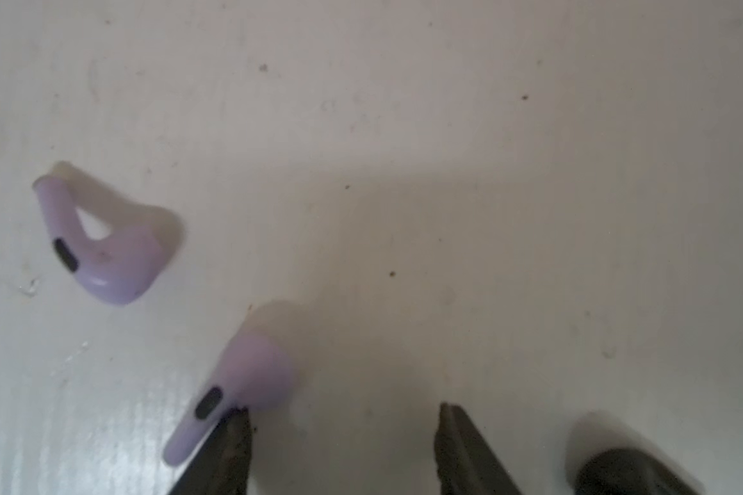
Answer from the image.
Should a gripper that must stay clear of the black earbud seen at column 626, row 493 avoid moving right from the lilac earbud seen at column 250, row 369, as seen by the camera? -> yes
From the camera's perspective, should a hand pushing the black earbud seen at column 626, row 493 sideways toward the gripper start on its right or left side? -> right
